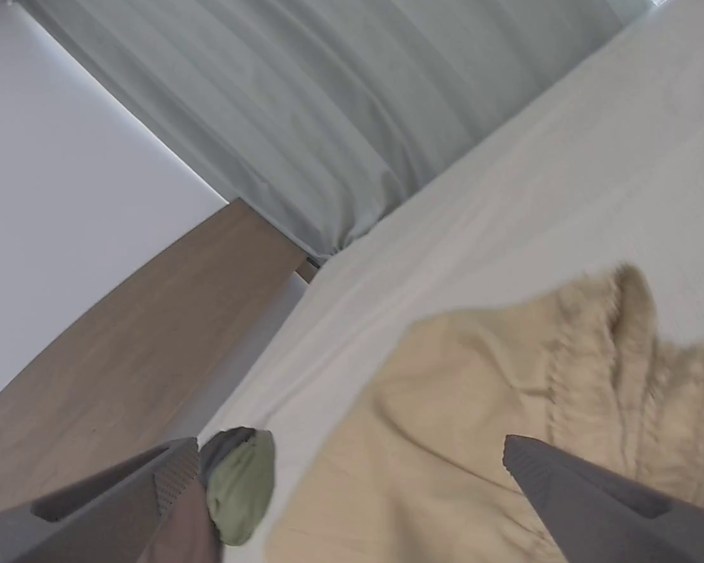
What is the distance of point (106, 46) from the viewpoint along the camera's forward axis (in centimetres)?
104.3

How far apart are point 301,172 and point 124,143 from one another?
2.606ft

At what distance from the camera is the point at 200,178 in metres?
1.311

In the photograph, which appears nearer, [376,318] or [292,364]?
[376,318]

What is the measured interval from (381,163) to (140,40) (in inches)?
44.71

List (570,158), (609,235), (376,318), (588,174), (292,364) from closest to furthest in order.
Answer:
(609,235)
(588,174)
(570,158)
(376,318)
(292,364)

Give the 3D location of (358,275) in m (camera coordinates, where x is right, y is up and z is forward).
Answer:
(0.015, 0.013, 0.776)

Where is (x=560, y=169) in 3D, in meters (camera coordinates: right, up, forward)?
(0.260, 0.139, 0.357)

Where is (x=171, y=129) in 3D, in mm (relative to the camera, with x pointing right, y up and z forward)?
(-748, 629, 1183)

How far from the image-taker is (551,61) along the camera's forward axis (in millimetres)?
690

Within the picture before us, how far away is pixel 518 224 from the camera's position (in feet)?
1.148

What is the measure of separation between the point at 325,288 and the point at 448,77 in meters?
0.711

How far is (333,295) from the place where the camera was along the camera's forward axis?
0.820 metres

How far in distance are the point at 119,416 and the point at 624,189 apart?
1.074m

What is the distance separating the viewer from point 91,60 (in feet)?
3.588

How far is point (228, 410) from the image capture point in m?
0.739

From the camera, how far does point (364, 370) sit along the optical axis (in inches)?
15.48

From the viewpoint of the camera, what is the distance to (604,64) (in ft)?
1.585

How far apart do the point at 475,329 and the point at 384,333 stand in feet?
0.752

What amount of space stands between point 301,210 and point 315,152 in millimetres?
245

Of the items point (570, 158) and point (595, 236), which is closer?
point (595, 236)

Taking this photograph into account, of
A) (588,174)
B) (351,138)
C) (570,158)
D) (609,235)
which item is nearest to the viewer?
(609,235)

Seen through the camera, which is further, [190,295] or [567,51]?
[190,295]
